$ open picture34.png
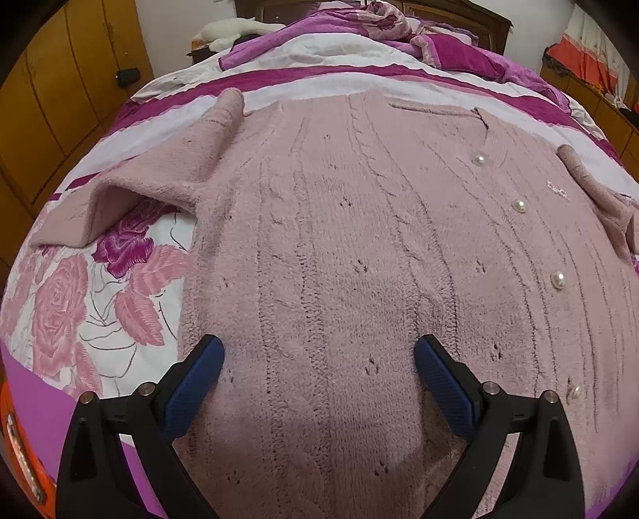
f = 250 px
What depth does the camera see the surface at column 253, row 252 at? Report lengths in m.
around 0.128 metres

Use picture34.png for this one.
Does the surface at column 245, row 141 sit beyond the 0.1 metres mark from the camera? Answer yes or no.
yes

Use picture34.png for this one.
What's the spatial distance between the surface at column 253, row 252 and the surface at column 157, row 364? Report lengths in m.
around 0.079 metres

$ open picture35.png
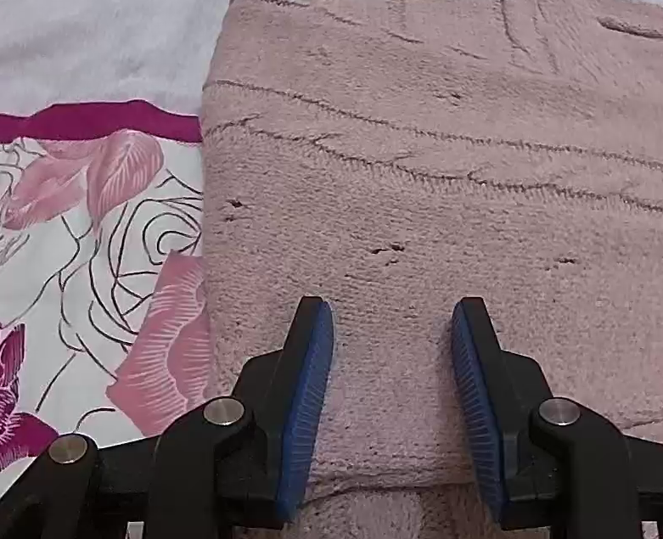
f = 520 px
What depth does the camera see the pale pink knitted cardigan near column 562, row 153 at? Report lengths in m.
around 0.149 metres

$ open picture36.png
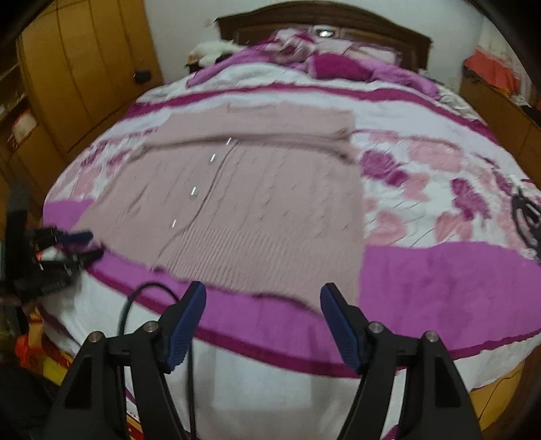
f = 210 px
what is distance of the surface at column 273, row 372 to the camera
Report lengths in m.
around 0.132 metres

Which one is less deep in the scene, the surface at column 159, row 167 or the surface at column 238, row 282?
the surface at column 238, row 282

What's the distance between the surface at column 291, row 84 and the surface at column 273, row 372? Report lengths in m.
around 0.790 metres

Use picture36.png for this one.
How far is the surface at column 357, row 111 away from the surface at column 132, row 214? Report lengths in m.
around 0.507 metres

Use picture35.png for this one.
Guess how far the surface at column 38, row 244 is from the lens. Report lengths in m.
around 0.154 metres

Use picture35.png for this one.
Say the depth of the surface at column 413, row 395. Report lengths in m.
around 0.112 metres

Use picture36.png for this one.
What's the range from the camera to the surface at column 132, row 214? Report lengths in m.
around 0.264 metres

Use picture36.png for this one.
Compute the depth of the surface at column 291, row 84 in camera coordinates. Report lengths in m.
around 0.596 metres

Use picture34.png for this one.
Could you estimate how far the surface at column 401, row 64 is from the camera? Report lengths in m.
around 0.405 metres

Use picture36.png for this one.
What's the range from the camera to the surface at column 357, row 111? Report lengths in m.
around 0.393 metres

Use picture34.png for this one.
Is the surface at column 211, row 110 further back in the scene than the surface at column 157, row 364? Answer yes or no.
yes

